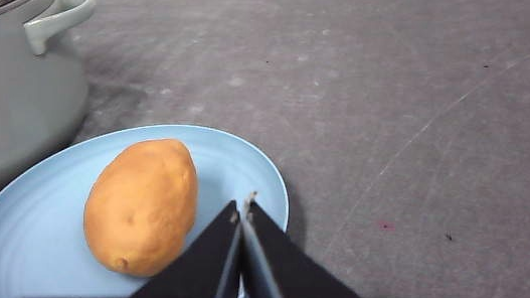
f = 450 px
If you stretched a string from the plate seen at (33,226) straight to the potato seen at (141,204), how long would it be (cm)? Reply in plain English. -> It's about 10.9 cm.
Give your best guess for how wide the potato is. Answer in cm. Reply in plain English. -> Approximately 6.4 cm.
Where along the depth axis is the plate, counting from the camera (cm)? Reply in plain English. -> Approximately 30.8 cm.
